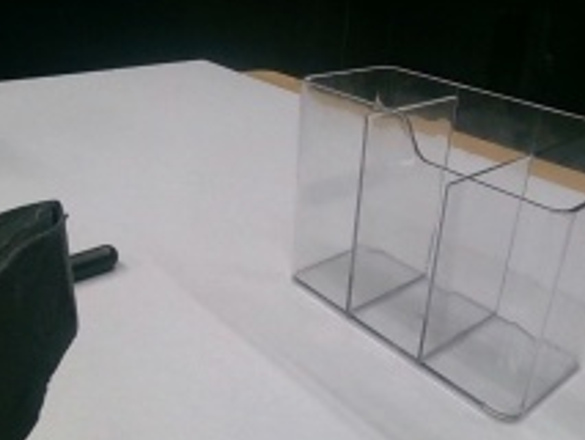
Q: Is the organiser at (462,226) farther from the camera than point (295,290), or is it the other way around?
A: point (295,290)
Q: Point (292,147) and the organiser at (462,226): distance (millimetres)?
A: ~285 millimetres
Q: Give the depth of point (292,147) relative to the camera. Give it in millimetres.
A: ~480 millimetres
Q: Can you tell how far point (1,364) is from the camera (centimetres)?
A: ~7.2 centimetres
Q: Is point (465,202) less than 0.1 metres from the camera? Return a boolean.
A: false
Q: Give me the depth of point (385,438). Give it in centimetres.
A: ~21.9 centimetres
